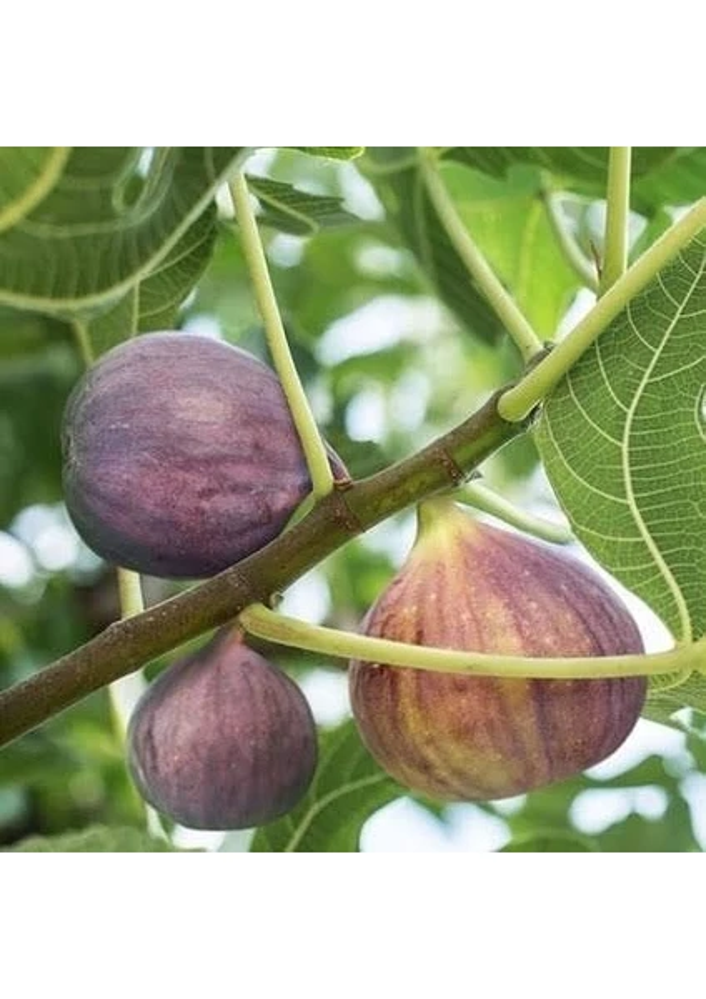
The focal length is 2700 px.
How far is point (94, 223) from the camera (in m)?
0.47
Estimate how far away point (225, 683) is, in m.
0.49
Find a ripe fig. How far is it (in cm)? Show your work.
Location: (493, 710)
Edges: (490, 526), (490, 800)
Size in pixels = 800 - 526 = 274 px
Physical size ≈ 4.7 cm
Depth = focal length * physical size / size in pixels = 2700 * 4.7 / 274 = 46.3 cm
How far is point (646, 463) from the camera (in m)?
0.47
